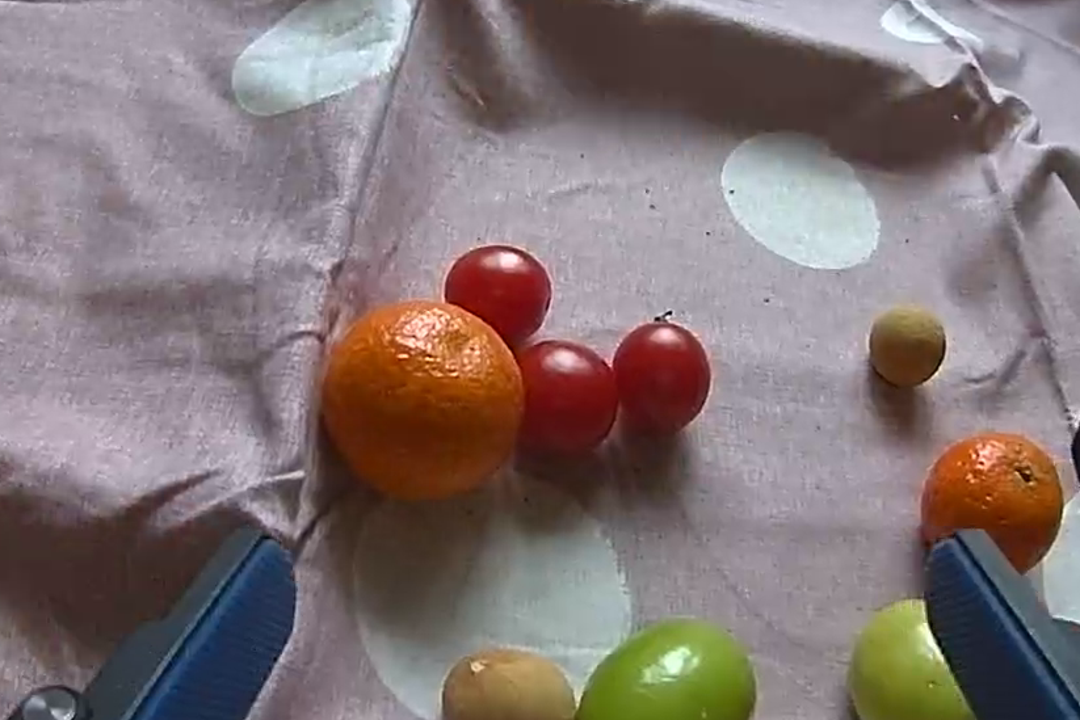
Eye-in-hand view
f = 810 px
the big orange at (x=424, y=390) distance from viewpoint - 16.5 cm
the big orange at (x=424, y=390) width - 4.5 cm
